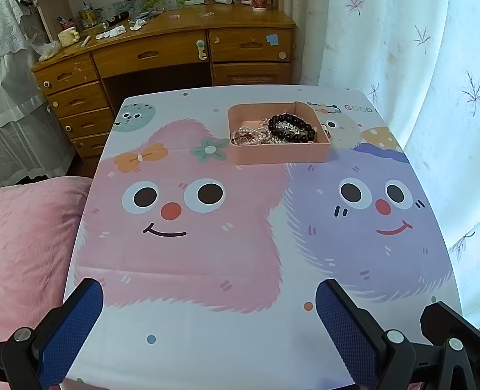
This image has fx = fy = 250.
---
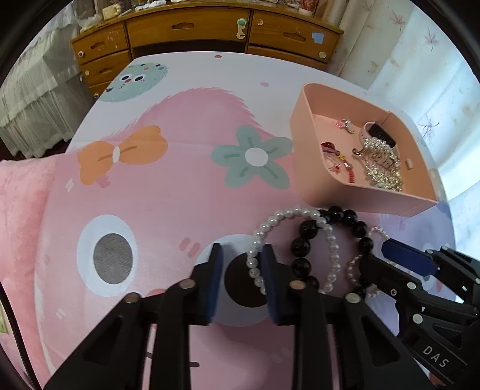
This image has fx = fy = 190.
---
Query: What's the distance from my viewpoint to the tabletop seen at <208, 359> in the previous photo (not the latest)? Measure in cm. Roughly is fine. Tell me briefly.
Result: About 27cm.
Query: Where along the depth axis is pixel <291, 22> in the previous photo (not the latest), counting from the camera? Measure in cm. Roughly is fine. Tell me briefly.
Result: Roughly 83cm.
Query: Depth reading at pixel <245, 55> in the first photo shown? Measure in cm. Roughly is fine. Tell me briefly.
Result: Its depth is about 92cm.
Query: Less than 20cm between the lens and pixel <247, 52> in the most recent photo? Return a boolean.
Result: False
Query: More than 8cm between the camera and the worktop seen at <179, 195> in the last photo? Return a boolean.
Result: True
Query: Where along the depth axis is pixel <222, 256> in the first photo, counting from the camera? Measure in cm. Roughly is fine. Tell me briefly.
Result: Roughly 35cm.
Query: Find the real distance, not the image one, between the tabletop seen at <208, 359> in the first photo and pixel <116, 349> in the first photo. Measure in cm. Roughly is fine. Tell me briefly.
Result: Just about 13cm.
